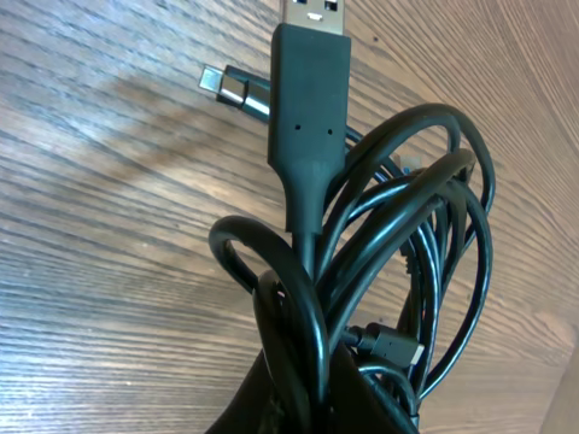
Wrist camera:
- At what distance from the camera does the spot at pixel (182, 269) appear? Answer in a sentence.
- The spot at pixel (182, 269) has a depth from the camera of 8.3 inches.
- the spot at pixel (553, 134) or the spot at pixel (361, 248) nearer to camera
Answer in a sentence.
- Between the spot at pixel (553, 134) and the spot at pixel (361, 248), the lens is nearest to the spot at pixel (361, 248).
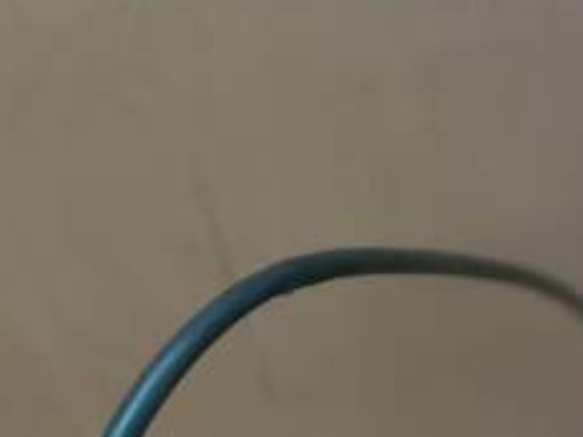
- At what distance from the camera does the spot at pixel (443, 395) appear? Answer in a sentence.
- The spot at pixel (443, 395) has a depth from the camera of 20.6 inches.
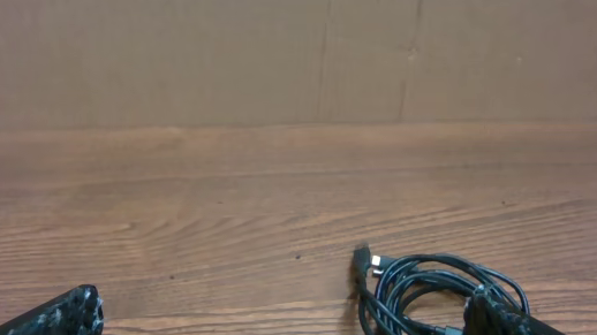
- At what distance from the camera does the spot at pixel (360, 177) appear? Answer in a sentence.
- The spot at pixel (360, 177) has a depth from the camera of 19.2 inches.
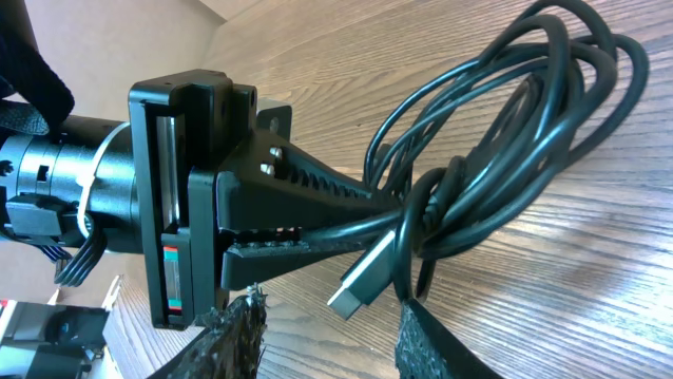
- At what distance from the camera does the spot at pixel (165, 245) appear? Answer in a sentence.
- The spot at pixel (165, 245) has a depth from the camera of 4.8 inches.
